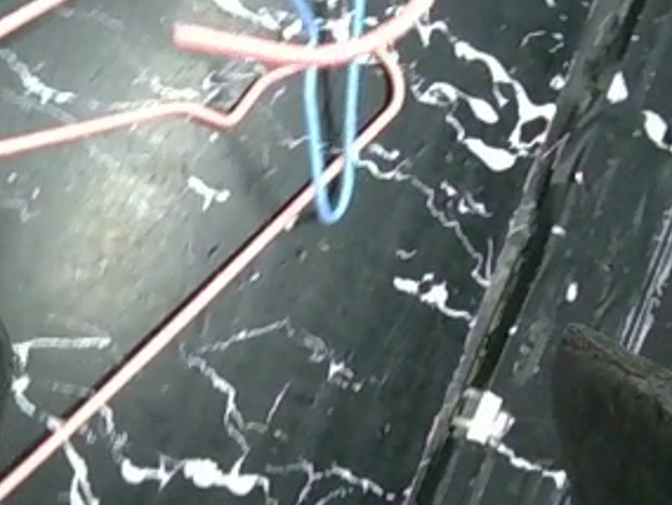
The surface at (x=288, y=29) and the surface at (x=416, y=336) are 13.2 cm apart.
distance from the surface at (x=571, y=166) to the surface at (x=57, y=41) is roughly 23.1 cm
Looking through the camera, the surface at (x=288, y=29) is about 34.1 cm away.
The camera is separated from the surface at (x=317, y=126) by 34.9 cm.
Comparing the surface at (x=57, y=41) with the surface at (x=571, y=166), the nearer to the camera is the surface at (x=57, y=41).
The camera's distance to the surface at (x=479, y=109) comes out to 38.7 cm.
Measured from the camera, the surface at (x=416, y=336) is 37.8 cm away.
